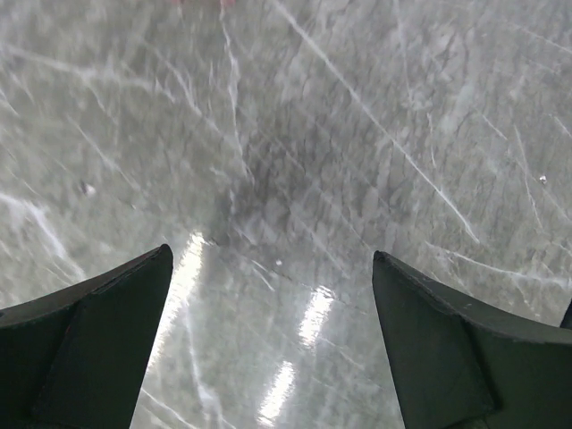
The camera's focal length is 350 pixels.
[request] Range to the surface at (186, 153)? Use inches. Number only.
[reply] 10.9
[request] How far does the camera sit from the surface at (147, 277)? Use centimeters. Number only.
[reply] 12.4
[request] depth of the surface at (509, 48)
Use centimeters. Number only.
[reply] 30.3
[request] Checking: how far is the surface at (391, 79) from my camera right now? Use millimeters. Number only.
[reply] 292
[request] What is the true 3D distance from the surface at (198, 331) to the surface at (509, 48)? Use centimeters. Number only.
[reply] 35.8
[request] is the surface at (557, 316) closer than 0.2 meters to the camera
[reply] No
